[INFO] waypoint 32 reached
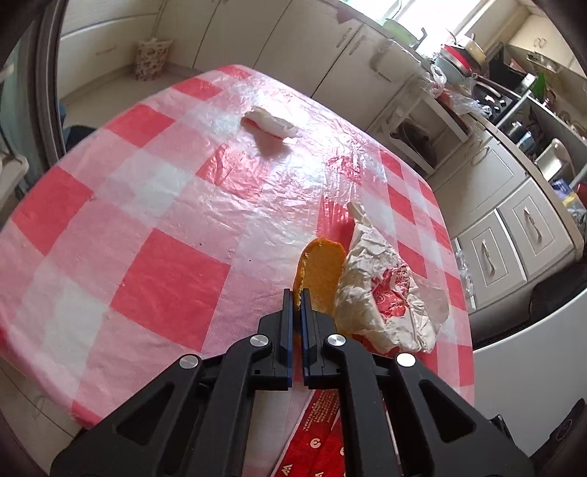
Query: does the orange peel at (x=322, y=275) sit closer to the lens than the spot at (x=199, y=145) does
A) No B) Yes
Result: B
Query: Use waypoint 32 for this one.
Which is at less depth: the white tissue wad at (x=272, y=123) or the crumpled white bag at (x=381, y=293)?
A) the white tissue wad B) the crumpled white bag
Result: B
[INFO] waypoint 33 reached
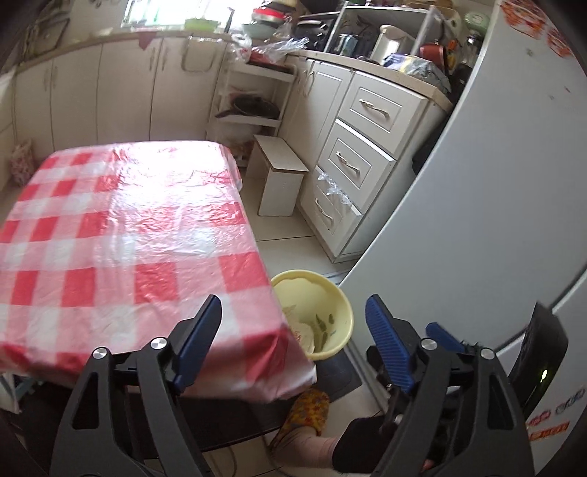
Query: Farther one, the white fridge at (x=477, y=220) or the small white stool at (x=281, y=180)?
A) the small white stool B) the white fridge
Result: A
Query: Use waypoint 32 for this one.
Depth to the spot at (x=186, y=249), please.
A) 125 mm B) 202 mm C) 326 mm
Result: A
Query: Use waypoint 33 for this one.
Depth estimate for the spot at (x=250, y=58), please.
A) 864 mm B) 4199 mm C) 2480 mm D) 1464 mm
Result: A
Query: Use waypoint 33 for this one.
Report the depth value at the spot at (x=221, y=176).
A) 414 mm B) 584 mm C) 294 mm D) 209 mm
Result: A
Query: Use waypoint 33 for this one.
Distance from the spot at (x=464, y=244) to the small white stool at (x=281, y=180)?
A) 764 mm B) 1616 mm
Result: A
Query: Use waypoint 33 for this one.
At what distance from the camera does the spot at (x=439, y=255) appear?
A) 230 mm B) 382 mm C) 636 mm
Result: B
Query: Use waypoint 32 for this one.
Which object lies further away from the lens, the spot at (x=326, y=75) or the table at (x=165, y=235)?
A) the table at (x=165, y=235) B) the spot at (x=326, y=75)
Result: B
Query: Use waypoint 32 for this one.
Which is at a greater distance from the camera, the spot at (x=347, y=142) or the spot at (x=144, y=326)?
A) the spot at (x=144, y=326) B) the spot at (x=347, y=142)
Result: B
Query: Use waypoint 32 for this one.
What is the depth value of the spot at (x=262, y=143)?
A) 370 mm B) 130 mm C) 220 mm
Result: C
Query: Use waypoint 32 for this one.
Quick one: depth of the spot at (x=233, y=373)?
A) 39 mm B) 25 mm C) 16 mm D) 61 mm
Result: D
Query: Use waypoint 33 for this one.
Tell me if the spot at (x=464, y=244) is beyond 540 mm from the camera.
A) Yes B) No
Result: B
